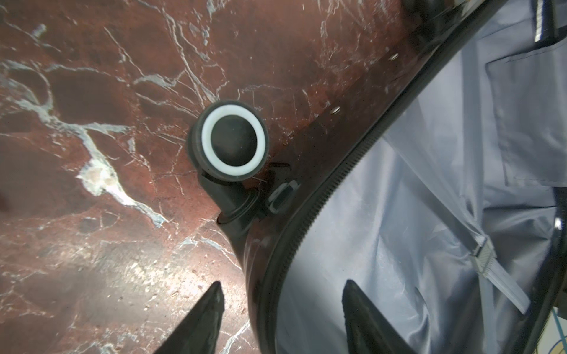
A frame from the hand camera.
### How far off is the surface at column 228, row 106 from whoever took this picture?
14 centimeters

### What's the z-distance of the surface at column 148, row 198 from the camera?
16 centimeters

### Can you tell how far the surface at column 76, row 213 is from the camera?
14 centimeters

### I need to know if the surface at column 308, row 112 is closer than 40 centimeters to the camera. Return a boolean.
True

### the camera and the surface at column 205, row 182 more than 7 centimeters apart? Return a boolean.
True

